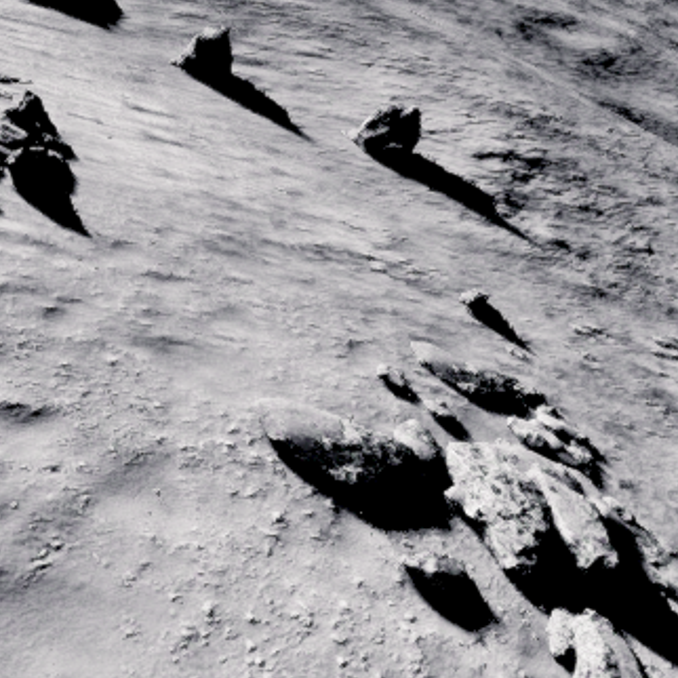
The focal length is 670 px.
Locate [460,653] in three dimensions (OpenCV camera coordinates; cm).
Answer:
(104, 268, 624)

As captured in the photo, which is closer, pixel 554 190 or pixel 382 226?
pixel 382 226

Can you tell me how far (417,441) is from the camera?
29.5 ft

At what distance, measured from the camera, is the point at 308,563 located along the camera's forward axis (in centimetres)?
635

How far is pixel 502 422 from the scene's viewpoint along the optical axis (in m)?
11.3

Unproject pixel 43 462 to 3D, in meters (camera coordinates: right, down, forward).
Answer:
(-2.58, 1.04, 5.99)

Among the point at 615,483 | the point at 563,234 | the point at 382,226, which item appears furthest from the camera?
the point at 563,234

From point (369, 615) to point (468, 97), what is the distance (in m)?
39.5

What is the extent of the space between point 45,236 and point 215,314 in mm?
2768

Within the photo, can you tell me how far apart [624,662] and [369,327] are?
686 centimetres

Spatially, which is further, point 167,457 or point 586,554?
point 586,554

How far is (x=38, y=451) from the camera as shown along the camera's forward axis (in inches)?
239

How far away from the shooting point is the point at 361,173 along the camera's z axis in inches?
948

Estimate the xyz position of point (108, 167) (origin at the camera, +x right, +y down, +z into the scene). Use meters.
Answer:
(-4.97, -3.74, 14.05)

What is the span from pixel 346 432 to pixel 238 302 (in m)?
3.62

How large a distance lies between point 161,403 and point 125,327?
1.53 m

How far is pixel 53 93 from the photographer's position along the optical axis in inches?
720

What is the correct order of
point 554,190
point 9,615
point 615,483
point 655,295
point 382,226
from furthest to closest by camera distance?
point 554,190 > point 655,295 > point 382,226 > point 615,483 > point 9,615

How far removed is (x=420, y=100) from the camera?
3683cm

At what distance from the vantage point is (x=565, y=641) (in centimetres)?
686

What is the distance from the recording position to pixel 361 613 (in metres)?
6.11

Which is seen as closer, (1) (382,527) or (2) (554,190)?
(1) (382,527)

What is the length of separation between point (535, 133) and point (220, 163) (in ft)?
88.5
